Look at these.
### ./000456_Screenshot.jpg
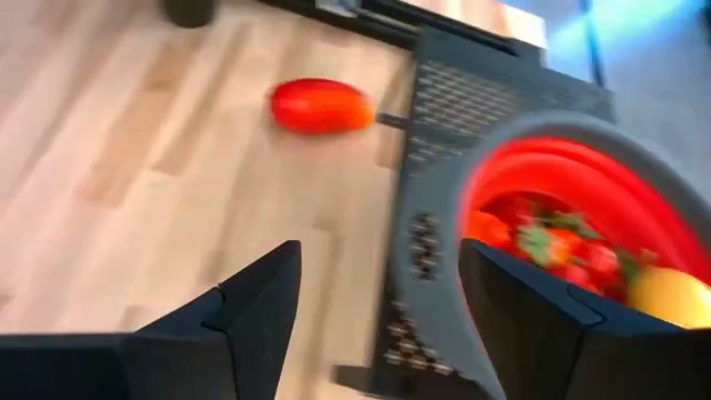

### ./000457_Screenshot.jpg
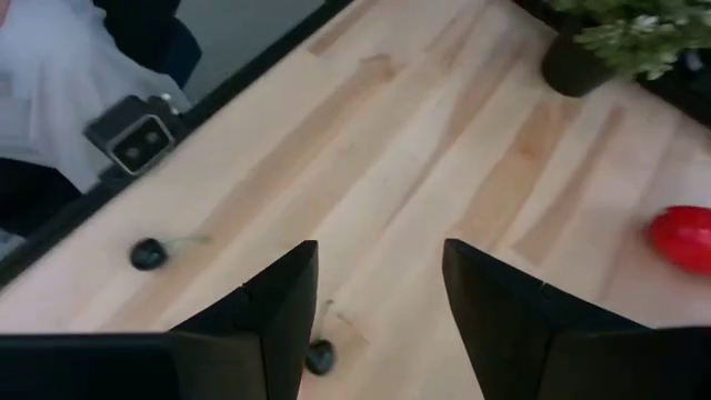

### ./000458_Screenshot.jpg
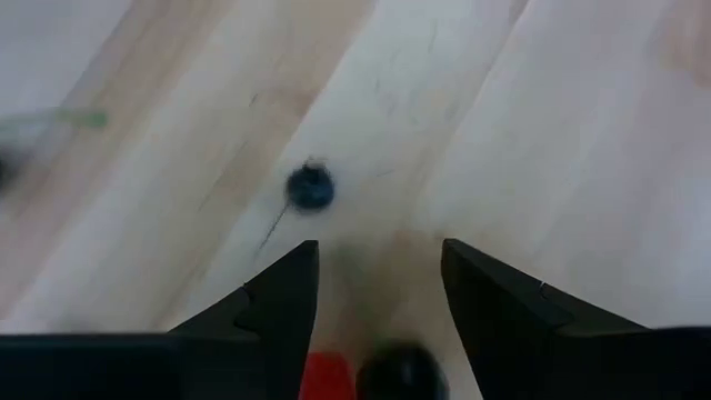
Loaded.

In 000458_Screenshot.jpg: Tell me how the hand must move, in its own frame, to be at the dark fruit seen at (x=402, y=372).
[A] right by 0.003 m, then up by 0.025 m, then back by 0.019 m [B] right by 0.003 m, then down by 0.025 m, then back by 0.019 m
B
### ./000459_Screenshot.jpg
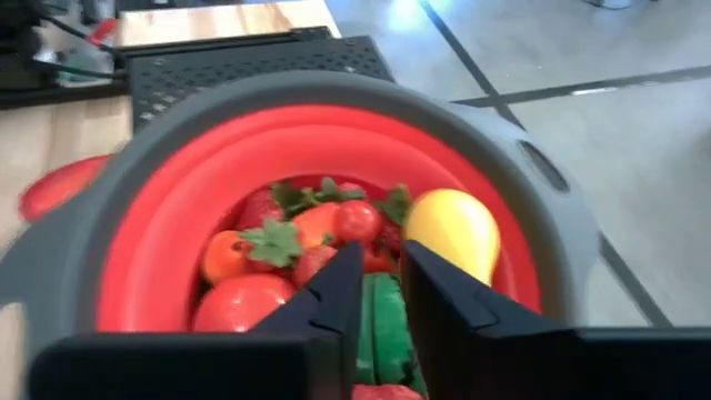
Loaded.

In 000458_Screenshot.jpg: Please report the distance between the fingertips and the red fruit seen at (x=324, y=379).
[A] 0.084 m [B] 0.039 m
B
